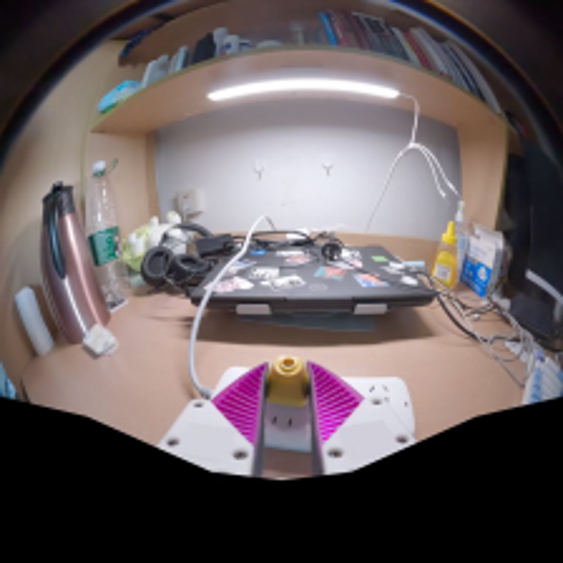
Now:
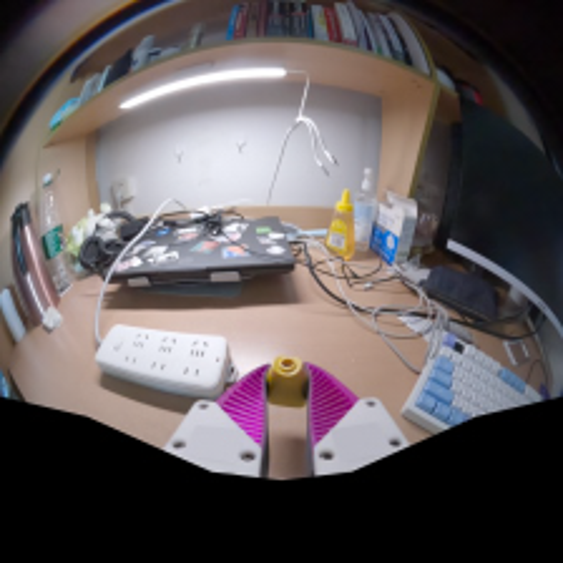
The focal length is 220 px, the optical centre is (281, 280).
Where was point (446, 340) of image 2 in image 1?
[537, 355]
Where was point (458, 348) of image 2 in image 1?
[542, 360]
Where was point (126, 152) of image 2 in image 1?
[195, 160]
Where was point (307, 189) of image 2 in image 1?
[393, 219]
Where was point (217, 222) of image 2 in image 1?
[337, 246]
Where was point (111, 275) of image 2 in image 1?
[209, 297]
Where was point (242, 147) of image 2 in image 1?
[329, 169]
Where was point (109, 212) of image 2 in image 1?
[179, 223]
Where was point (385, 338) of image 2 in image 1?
[502, 361]
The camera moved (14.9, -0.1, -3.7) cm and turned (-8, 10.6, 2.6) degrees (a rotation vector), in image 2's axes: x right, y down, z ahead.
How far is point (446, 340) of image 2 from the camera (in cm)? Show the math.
Same point in image 1: (537, 355)
Lens distortion: too large to triangulate
Depth by eye ≈ 21.1 cm
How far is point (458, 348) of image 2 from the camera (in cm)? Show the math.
Same point in image 1: (542, 360)
Lens distortion: too large to triangulate
Depth by eye ≈ 20.5 cm
